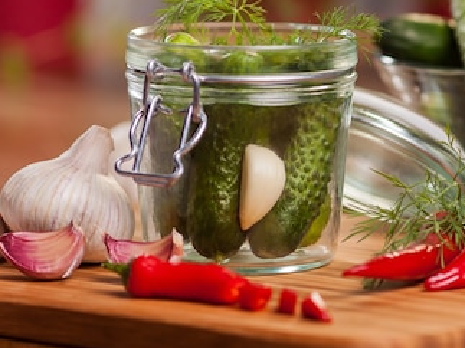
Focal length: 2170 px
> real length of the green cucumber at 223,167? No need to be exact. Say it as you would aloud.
nine centimetres
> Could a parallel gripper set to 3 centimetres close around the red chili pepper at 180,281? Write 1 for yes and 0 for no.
1
